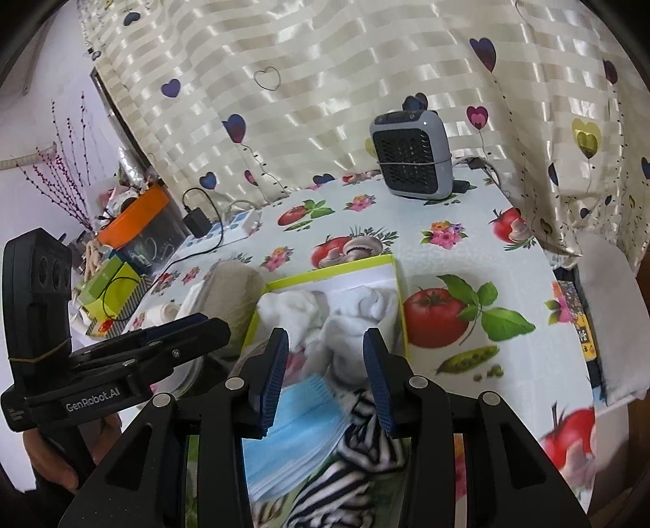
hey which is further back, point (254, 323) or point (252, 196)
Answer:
point (252, 196)
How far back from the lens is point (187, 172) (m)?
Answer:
0.543
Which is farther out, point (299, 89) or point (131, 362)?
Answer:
point (299, 89)
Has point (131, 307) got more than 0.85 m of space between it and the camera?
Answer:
no
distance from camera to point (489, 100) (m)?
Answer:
0.296
